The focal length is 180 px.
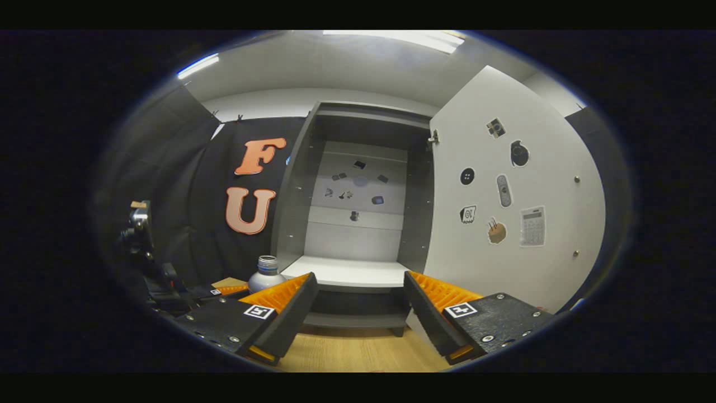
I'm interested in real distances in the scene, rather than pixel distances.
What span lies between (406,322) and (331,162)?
2.482ft

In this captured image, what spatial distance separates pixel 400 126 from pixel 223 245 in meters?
1.129

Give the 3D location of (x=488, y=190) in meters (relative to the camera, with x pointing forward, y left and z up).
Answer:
(0.232, -0.209, 0.028)

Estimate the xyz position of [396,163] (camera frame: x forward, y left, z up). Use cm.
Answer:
(77.3, -17.0, 22.1)

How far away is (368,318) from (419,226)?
0.409 metres

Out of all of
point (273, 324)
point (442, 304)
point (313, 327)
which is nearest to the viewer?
point (273, 324)

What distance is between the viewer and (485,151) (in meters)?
0.237

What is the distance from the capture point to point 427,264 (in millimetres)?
411

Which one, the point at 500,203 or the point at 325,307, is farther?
the point at 325,307

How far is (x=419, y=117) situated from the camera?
20.80 inches

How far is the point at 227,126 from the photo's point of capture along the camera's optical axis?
0.938m

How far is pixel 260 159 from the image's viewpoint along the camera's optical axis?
910 millimetres

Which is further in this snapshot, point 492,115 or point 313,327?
point 313,327

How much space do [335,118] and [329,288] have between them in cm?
78.6

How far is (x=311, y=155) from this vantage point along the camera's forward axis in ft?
1.817

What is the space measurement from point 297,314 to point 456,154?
416 millimetres

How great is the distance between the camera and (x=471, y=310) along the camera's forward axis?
6.1cm

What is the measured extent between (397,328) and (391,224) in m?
0.469

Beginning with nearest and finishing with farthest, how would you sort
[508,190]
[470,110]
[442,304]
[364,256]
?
1. [442,304]
2. [508,190]
3. [470,110]
4. [364,256]

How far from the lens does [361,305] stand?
615 millimetres

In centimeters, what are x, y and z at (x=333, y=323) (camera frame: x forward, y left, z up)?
(46.0, 8.5, -43.7)

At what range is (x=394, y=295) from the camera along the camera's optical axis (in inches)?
27.21

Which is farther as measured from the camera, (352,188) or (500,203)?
(352,188)
